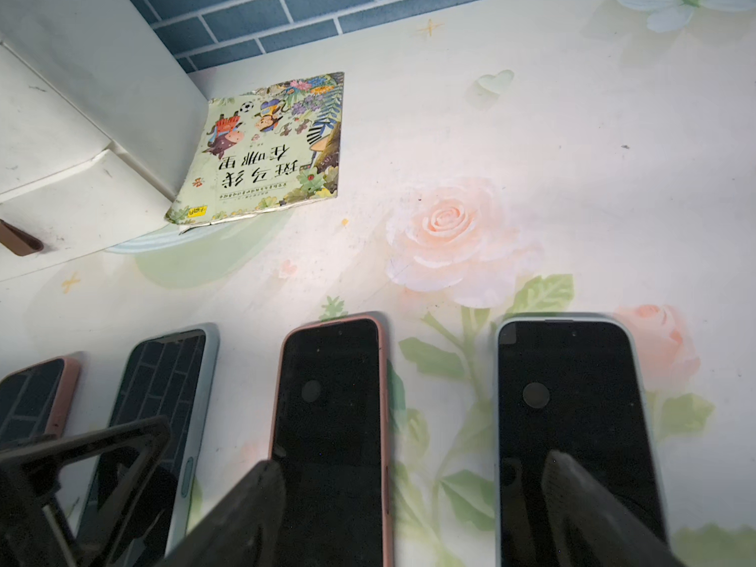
Quick one: lateral offset from the jaws to the pink-cased phone located at (361, 316) (cm)?
3.1 centimetres left, approximately.

If the end effector travels 20 centimetres straight along where it's pointed, does it stop short of the pink-cased phone located at (361, 316)?
No

